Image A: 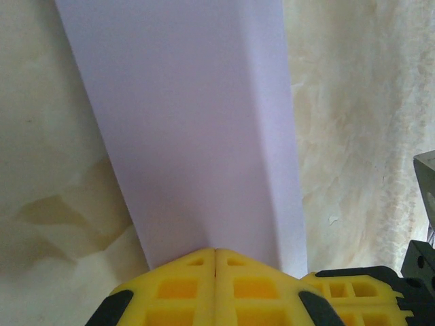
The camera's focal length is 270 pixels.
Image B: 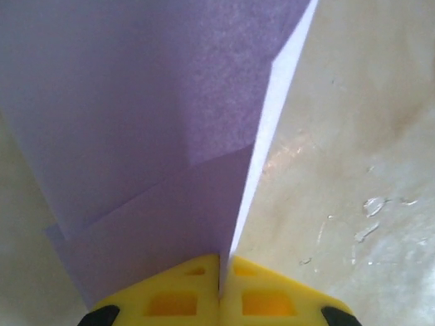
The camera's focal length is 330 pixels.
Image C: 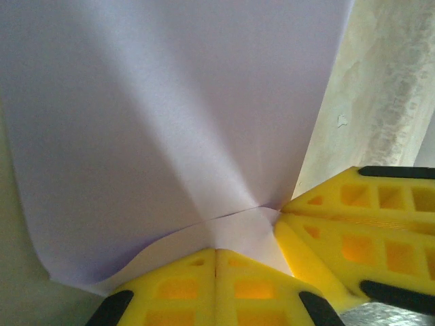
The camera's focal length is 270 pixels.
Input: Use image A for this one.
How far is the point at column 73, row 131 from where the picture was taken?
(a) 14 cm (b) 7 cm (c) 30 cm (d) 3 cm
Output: (b)
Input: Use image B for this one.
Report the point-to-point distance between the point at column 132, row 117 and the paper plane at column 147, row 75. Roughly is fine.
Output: 1 cm
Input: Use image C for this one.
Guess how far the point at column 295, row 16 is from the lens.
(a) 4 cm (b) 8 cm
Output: (b)
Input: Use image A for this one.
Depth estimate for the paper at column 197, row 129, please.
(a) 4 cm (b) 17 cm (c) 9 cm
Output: (c)
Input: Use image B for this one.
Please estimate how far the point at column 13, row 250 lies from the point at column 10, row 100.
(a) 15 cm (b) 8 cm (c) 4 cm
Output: (c)
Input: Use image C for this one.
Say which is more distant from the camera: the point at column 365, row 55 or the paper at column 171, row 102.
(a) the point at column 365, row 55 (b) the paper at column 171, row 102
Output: (a)
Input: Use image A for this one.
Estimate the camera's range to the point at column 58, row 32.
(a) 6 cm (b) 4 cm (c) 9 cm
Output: (a)
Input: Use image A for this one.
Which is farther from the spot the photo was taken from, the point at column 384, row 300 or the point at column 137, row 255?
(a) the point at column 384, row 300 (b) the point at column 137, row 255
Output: (a)
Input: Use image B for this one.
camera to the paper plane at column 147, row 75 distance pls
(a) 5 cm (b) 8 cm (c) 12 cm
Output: (b)
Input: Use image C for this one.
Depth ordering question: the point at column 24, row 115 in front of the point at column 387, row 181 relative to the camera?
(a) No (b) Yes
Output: (b)
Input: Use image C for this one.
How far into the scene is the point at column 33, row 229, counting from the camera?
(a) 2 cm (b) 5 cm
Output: (b)
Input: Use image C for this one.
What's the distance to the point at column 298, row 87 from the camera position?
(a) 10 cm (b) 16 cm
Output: (a)
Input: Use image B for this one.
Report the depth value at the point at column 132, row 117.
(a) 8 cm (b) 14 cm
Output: (a)
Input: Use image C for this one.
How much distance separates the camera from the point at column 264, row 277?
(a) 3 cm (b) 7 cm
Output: (b)
